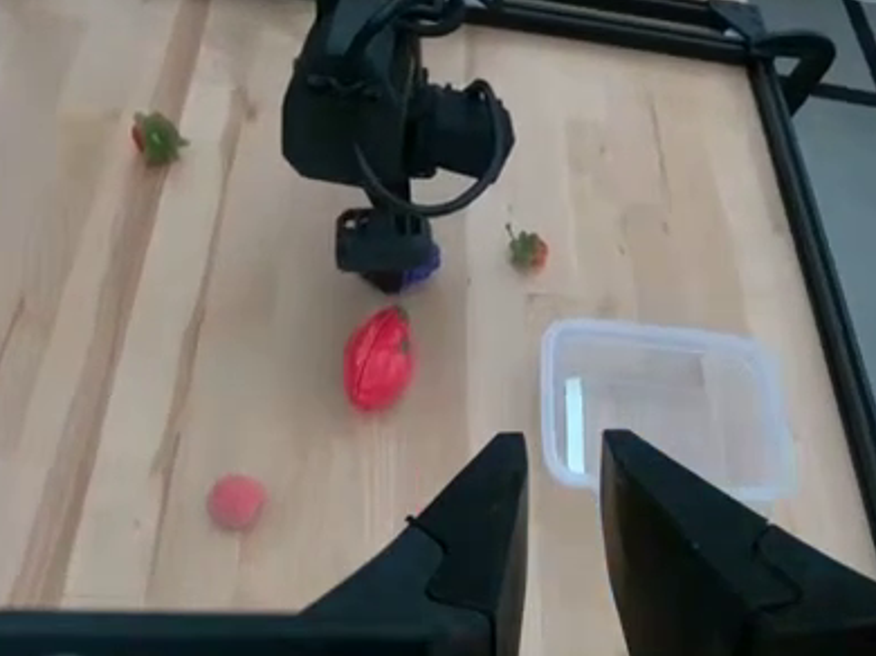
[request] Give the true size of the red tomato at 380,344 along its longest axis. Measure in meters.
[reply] approximately 0.06 meters
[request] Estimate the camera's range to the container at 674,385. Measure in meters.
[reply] approximately 0.56 meters
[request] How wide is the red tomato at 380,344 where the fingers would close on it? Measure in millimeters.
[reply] approximately 44 millimeters
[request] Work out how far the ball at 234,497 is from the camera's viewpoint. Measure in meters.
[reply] approximately 0.45 meters
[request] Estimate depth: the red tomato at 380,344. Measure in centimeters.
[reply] approximately 48 centimeters
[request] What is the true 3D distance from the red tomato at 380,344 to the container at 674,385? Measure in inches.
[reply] approximately 9 inches
